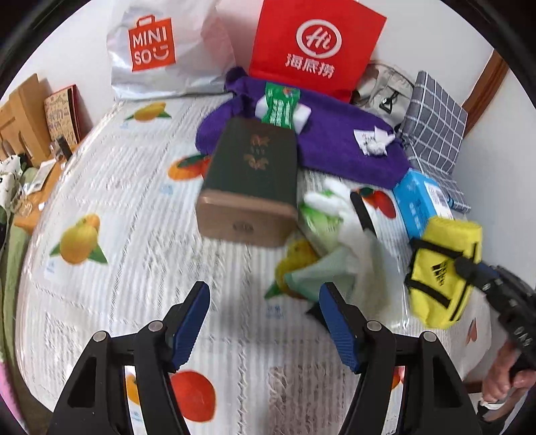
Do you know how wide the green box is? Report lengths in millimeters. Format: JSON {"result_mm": 73}
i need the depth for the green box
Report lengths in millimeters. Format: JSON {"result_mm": 161}
